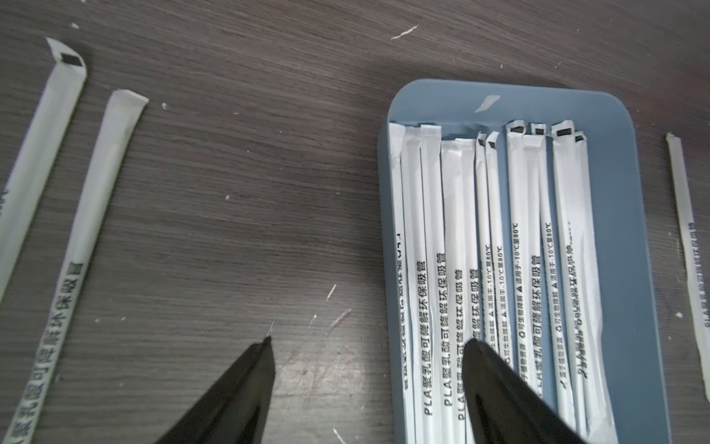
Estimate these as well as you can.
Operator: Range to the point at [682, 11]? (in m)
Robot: Around 0.277 metres.
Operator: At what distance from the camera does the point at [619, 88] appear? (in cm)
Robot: Estimated at 24.9 centimetres.
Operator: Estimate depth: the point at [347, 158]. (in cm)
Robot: 18.2 centimetres.
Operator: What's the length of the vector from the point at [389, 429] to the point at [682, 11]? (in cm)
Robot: Estimated: 47.6 centimetres.
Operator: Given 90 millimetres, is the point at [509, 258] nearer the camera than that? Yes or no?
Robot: No.
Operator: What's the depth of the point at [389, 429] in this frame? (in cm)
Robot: Looks like 18.6 centimetres.
